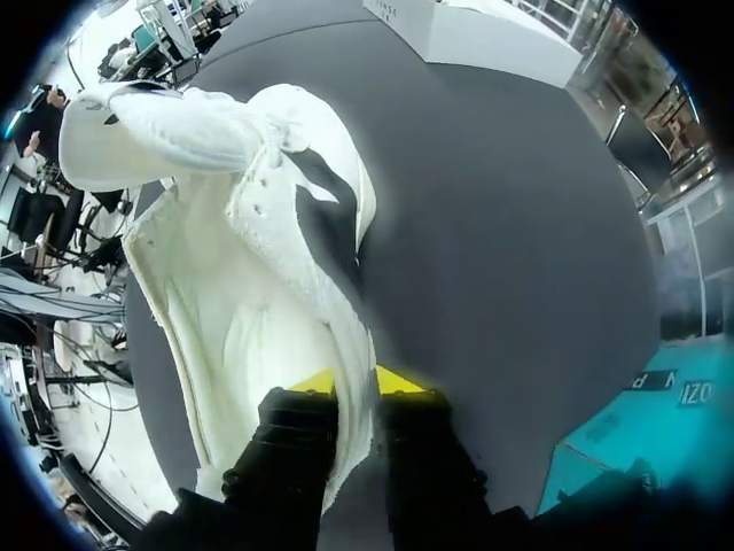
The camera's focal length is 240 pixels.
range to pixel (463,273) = 163 mm
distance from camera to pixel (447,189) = 175 mm
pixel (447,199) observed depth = 174 mm
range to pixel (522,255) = 162 mm
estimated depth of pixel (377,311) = 161 mm
